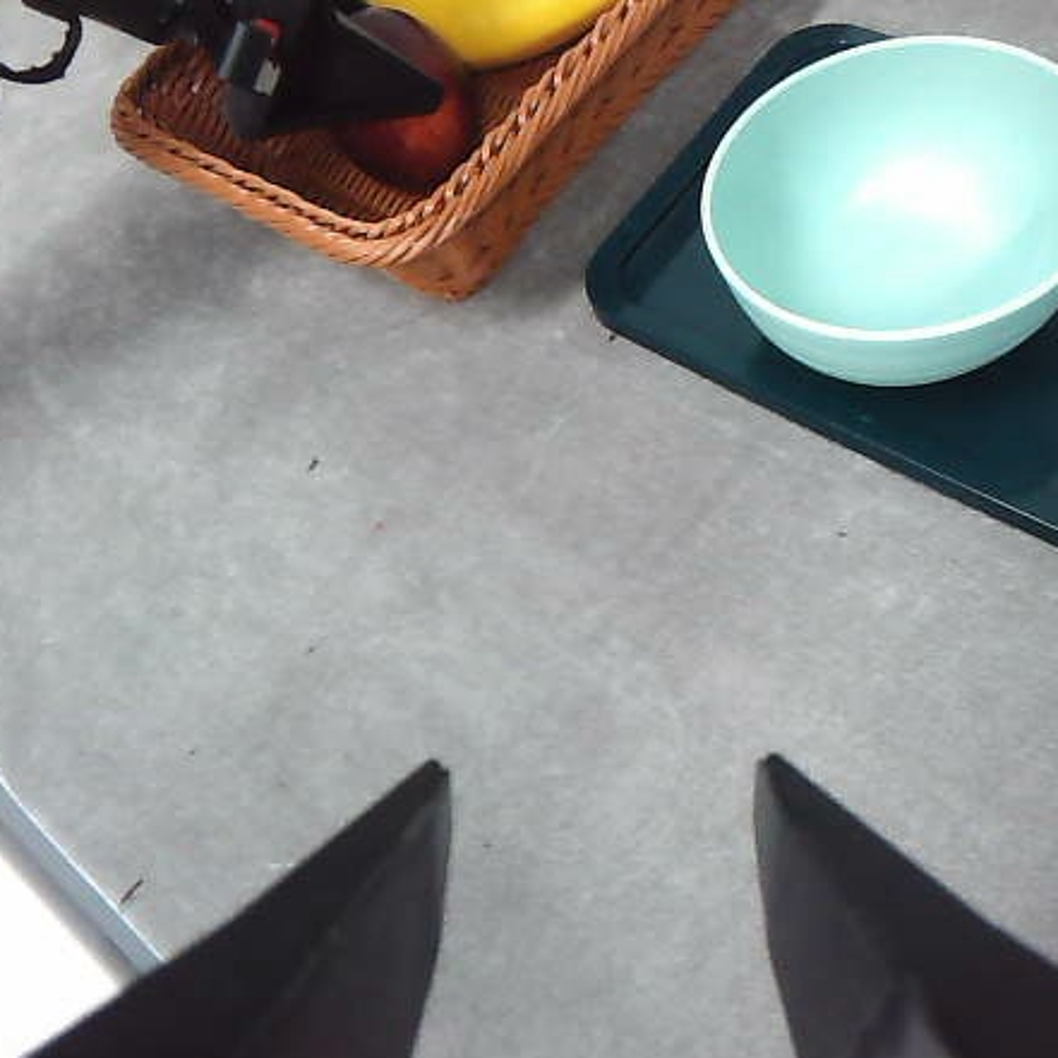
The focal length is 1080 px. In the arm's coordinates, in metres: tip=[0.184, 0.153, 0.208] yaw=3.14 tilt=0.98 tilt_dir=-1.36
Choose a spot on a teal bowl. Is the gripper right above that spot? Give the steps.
Teal bowl: pixel (905, 207)
Spot straight below the gripper: (814, 1040)
Error right in the image ≈ 0.062 m
Error up in the image ≈ 0.256 m
Image right, in the arm's axes = (cos(yaw), sin(yaw)) = (cos(3.14), sin(3.14)) = (-1.000, 0.002)
Image up, in the arm's axes = (-sin(yaw), cos(yaw)) = (-0.002, -1.000)
Move = error right × image right + error up × image up = 0.062 × (-1.000, 0.002) + 0.256 × (-0.002, -1.000) = (-0.063, -0.256) m
Goal = tip + move = (0.184, 0.153) + (-0.063, -0.256) = (0.121, -0.103) m
Length of the move = √((-0.063)² + (-0.256)²) = 0.264 m
Lined up (within 0.02 m)? 0.264 ≥ 0.02, so no
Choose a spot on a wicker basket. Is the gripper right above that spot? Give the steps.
Wicker basket: pixel (548, 106)
Spot straight below the gripper: (814, 1040)
Error right in the image ≈ -0.051 m
Error up in the image ≈ 0.288 m
Image right, in the arm's axes = (cos(yaw), sin(yaw)) = (cos(3.14), sin(3.14)) = (-1.000, 0.002)
Image up, in the arm's axes = (-sin(yaw), cos(yaw)) = (-0.002, -1.000)
Move = error right × image right + error up × image up = -0.051 × (-1.000, 0.002) + 0.288 × (-0.002, -1.000) = (0.050, -0.288) m
Goal = tip + move = (0.184, 0.153) + (0.050, -0.288) = (0.234, -0.135) m
Length of the move = √(0.050² + (-0.288)²) = 0.292 m
Lined up (within 0.02 m)? 0.292 ≥ 0.02, so no
